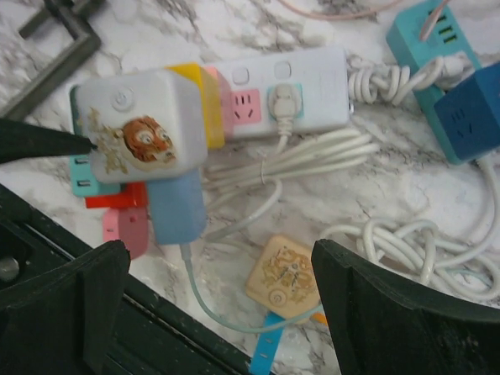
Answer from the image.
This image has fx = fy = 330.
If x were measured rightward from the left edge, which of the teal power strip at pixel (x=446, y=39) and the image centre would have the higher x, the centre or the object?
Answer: The object.
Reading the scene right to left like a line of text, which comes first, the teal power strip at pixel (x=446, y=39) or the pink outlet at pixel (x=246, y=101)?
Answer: The teal power strip.
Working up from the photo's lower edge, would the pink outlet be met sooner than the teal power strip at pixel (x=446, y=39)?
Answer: Yes.
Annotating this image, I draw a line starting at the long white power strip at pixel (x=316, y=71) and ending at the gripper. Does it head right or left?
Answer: Left.
